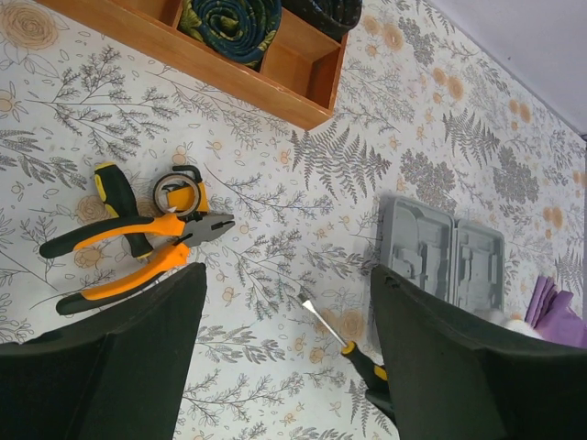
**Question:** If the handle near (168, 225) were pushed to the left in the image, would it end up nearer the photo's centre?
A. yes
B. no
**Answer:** B

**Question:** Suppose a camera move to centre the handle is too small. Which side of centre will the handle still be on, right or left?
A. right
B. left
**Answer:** B

